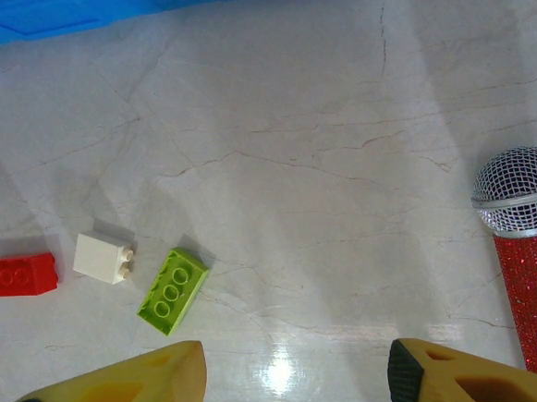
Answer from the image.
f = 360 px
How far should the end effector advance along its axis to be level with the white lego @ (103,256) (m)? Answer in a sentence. The forward offset of the white lego @ (103,256) from the gripper's fingertips along the tool axis is 0.173 m.
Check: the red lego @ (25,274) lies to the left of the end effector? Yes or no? Yes
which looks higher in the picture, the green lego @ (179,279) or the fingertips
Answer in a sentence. In the picture, the green lego @ (179,279) appears higher than the fingertips.
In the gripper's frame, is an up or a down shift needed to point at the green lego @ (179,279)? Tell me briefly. Shift down.
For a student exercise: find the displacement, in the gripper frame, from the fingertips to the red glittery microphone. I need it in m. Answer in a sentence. For the tool tip to get to the red glittery microphone, move it 0.119 m right, 0.007 m up and 0.107 m forward.
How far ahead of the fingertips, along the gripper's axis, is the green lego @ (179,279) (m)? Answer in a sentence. To be level with the green lego @ (179,279), the gripper must still advance 0.162 m.
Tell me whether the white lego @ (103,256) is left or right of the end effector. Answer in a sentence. In this image, the white lego @ (103,256) sits on the gripper's left.
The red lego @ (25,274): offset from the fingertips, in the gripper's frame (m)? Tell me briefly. You'd move 0.217 m left, 0.093 m down and 0.173 m forward.
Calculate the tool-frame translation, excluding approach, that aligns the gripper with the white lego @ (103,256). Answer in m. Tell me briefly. Shift 0.149 m left and 0.075 m down.
